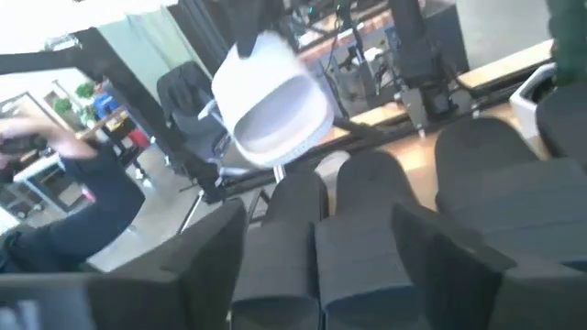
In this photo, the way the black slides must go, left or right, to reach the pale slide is left.
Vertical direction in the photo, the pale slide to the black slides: down.
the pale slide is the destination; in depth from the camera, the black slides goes farther
